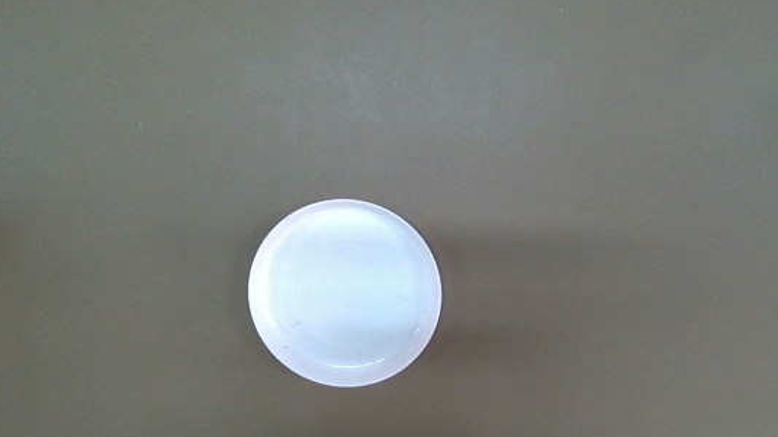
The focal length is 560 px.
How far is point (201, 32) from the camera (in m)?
0.503
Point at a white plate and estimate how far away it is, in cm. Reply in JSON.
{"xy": [343, 283], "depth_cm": 55.1}
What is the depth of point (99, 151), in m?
0.528
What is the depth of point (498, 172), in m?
0.528
